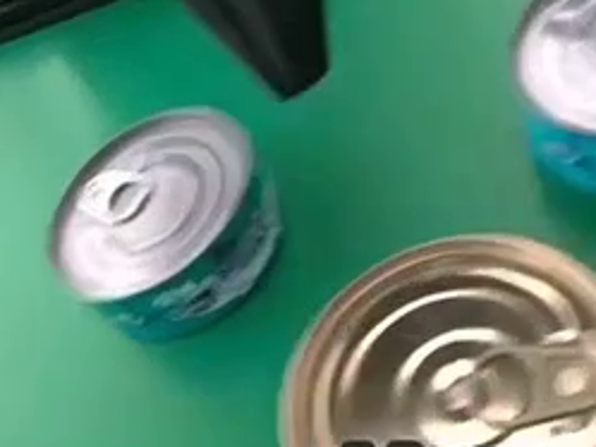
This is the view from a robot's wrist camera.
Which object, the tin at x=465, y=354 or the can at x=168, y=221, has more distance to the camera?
the can

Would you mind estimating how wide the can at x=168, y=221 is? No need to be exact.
8 cm

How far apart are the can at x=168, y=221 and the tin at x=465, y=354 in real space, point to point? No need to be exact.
13 cm

